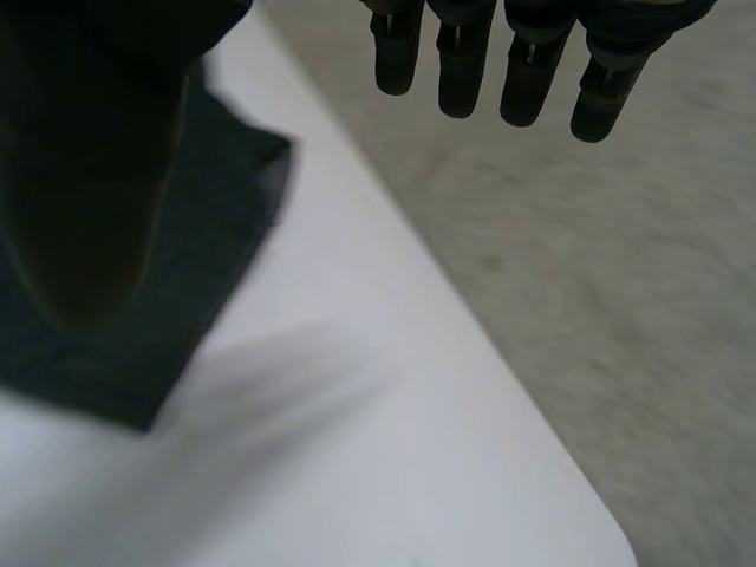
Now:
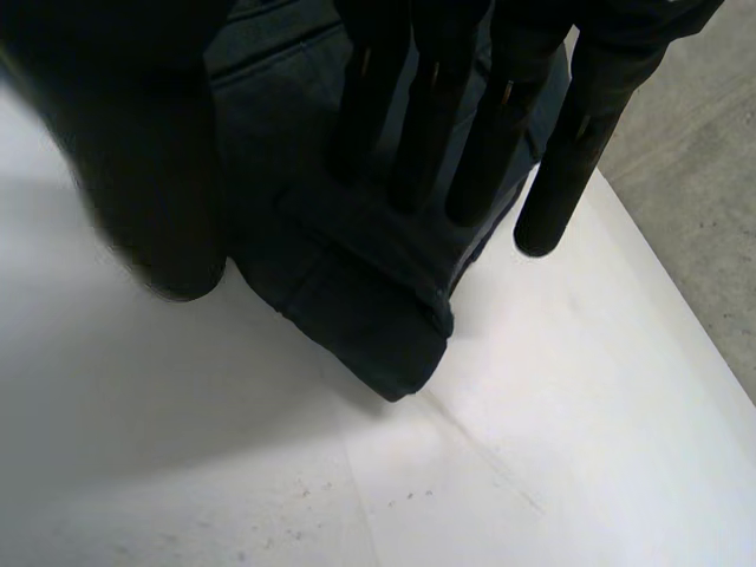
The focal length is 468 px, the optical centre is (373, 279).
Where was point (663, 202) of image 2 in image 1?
[416, 197]
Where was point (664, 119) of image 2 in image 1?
[407, 133]
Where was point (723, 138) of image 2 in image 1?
[444, 147]
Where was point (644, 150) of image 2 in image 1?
[398, 158]
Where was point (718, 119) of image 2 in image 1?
[439, 133]
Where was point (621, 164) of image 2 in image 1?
[385, 169]
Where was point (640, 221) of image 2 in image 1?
[404, 213]
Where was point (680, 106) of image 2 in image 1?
[415, 123]
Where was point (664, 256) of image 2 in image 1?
[423, 238]
